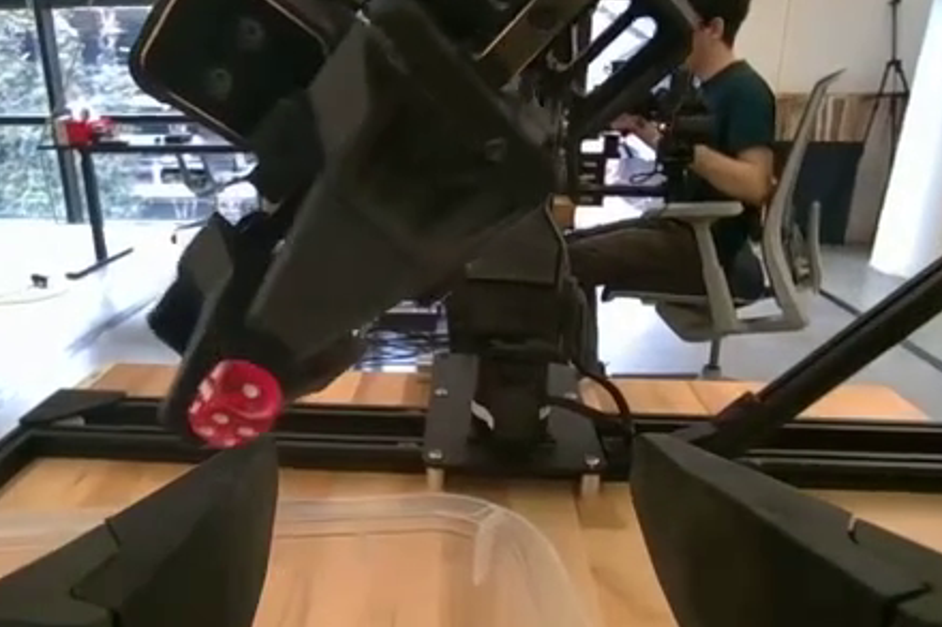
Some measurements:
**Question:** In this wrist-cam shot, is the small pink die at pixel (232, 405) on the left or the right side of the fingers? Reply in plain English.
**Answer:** Relative to the end effector, the small pink die at pixel (232, 405) falls on the left.

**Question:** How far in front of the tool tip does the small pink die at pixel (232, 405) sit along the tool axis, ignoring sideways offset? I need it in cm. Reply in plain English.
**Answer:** Along the gripper's pointing direction, the small pink die at pixel (232, 405) lies ahead of the fingertips by 4.1 cm.

